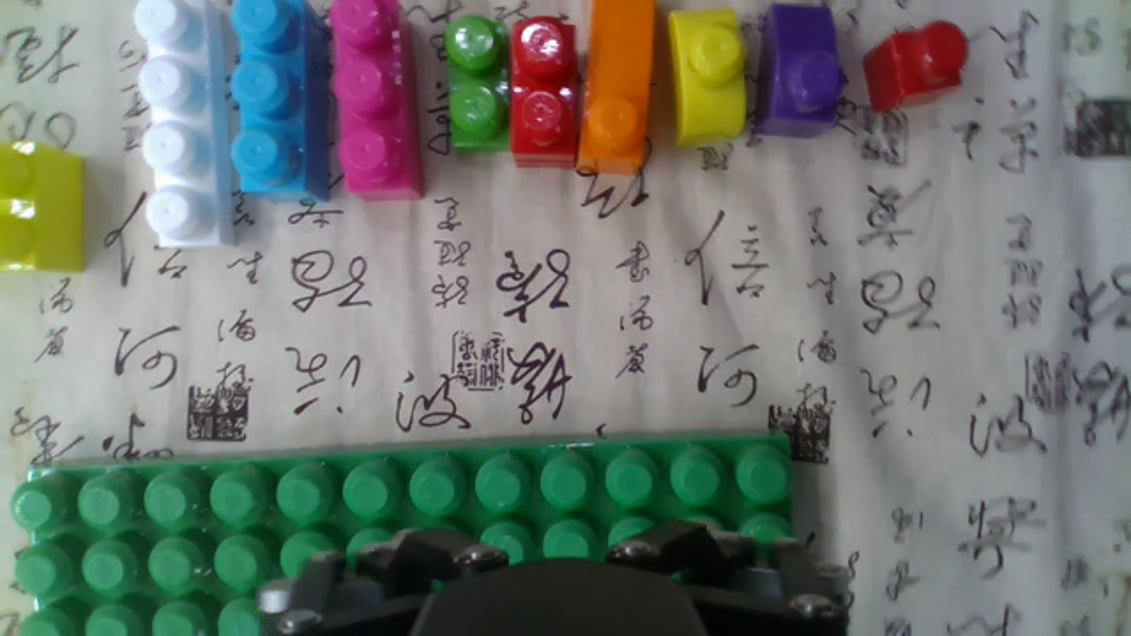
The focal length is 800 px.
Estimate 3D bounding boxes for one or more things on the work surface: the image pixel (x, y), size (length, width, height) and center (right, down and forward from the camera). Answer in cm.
- yellow toy brick: [707, 46], [6.2, 3.3, 5.6], [6.8, -12.0, 39.4] cm
- red toy brick: [543, 53], [6.2, 3.0, 5.6], [-1.0, -10.6, 39.4] cm
- red toy brick: [921, 66], [3.4, 3.3, 4.8], [17.2, -12.1, 39.8] cm
- lime green toy brick: [476, 46], [5.8, 3.0, 3.8], [-4.2, -11.4, 40.3] cm

